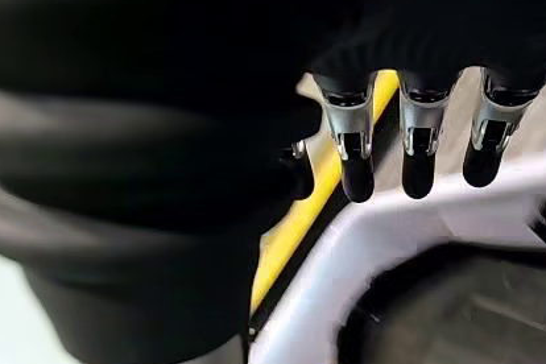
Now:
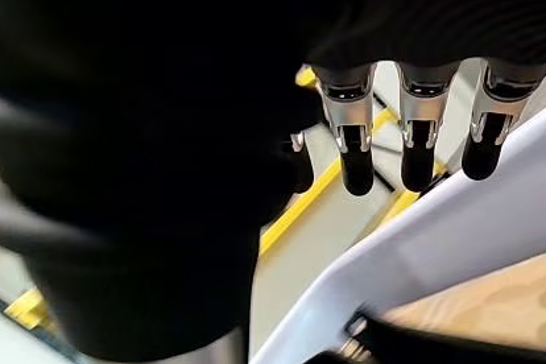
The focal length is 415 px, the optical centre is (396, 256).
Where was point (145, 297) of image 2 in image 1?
on the gripper
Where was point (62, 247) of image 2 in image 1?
on the gripper
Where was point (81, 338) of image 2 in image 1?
on the gripper
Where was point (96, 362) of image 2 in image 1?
on the gripper
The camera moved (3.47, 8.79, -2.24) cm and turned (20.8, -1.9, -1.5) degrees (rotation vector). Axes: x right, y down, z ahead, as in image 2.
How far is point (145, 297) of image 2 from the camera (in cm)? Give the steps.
In image 1: it moves with the camera, so can't triangulate
Depth by eye ≈ 7.0 cm
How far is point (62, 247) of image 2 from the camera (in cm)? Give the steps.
In image 1: it moves with the camera, so can't triangulate
Depth by eye ≈ 6.0 cm
